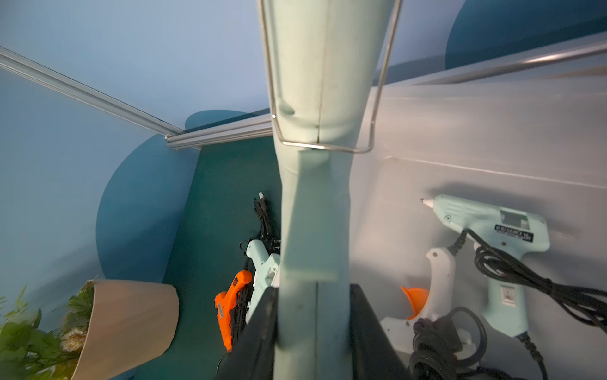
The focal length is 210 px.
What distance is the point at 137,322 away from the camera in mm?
483

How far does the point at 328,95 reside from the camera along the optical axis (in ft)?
0.260

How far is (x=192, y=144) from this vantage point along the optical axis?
0.676 metres

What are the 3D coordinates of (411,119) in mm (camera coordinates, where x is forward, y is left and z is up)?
(234, -120, 64)

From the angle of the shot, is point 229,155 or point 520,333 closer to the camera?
point 520,333

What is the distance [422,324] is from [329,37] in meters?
0.268

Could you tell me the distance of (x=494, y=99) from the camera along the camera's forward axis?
172 millimetres

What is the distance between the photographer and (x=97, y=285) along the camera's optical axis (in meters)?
0.469

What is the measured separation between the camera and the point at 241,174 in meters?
0.568

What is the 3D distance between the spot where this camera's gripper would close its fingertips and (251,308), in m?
0.292

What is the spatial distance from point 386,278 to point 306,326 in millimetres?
260

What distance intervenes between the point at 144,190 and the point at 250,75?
0.556 m

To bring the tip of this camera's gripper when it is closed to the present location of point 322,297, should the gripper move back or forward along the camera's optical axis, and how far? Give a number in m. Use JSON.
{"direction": "back", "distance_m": 0.021}

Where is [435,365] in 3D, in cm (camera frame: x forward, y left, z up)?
(19.0, -11.9, -15.2)

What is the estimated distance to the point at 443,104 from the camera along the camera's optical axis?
0.646ft

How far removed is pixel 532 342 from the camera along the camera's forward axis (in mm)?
186

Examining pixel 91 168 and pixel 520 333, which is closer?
pixel 520 333

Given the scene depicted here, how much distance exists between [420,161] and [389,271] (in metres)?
0.148

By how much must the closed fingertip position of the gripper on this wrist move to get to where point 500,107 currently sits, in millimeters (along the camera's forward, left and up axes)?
(82, -160, 109)

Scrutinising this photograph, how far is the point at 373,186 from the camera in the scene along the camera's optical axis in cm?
33.1

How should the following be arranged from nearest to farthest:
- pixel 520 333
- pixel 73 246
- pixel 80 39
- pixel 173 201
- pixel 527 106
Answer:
pixel 527 106 → pixel 520 333 → pixel 80 39 → pixel 73 246 → pixel 173 201

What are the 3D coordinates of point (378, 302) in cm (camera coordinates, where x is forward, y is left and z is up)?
(28.7, -10.3, -15.1)

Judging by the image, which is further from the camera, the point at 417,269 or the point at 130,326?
the point at 130,326

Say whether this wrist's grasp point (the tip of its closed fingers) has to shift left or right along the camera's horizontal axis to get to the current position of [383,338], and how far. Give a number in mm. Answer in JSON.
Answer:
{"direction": "right", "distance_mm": 20}

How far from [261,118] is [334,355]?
0.444 meters

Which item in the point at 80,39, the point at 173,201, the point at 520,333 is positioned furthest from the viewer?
the point at 173,201

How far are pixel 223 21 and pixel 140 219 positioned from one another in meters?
0.651
